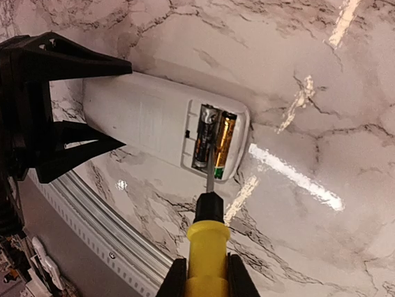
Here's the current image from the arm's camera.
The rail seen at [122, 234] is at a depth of 260 mm.
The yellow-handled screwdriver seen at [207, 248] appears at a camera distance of 88 mm.
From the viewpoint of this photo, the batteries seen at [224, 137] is 138 mm away.
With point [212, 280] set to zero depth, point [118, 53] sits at 101 mm.
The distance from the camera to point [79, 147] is 167 mm.
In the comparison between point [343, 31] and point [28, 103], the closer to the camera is point [343, 31].
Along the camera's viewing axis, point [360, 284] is 135 mm out.
